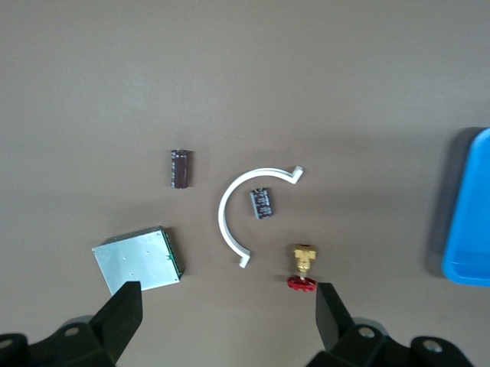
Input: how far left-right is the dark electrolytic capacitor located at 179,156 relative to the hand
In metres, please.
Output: left 0.100
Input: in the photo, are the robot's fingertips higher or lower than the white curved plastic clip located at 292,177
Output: lower
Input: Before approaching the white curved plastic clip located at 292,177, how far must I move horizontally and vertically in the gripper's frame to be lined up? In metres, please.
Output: right 0.081, then up 0.049
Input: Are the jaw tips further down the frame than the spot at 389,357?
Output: no
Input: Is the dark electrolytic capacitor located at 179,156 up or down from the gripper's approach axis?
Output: up
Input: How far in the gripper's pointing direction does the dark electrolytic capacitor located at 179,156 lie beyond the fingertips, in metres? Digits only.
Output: 0.322
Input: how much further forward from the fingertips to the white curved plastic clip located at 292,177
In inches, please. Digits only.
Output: 12.6
